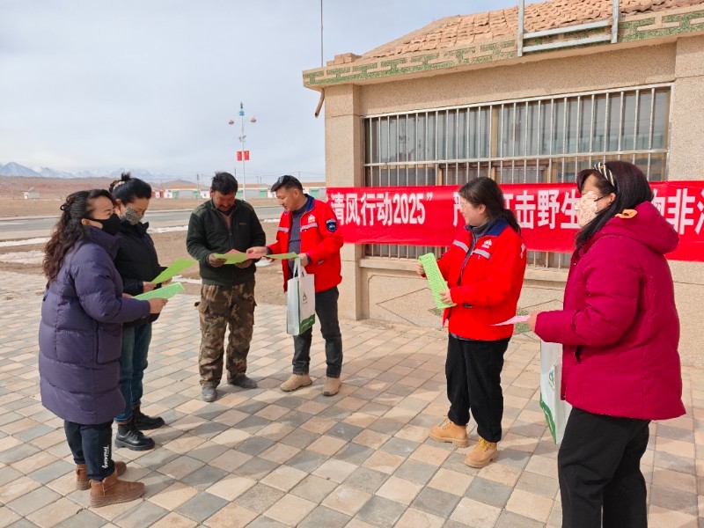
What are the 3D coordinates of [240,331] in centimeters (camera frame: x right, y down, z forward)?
(-98, 59, 448)

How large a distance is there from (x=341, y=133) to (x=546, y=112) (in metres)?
2.50

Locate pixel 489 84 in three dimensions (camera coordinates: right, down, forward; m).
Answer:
(1.55, -2.03, 5.75)

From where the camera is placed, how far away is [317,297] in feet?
14.3

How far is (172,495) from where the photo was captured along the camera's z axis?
2.97 metres

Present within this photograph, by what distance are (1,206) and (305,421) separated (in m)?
49.2

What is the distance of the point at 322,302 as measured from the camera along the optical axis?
435 centimetres

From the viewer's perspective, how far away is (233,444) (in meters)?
3.56

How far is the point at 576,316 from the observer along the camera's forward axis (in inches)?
76.9

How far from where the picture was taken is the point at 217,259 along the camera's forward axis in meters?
4.05

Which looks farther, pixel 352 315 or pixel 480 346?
pixel 352 315

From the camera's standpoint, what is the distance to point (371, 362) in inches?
206

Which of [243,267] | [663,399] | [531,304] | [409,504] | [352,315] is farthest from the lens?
[352,315]

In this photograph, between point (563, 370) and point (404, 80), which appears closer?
point (563, 370)

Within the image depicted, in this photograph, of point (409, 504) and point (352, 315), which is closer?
point (409, 504)

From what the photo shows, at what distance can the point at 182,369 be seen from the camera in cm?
510

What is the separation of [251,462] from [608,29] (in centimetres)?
495

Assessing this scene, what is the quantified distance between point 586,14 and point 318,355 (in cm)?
442

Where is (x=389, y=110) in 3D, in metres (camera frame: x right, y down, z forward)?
(0.47, -1.94, 6.44)

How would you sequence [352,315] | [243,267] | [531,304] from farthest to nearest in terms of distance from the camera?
1. [352,315]
2. [531,304]
3. [243,267]

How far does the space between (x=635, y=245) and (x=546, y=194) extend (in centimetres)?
367

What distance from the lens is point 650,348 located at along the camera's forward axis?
188 centimetres

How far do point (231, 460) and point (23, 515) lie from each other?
3.78ft
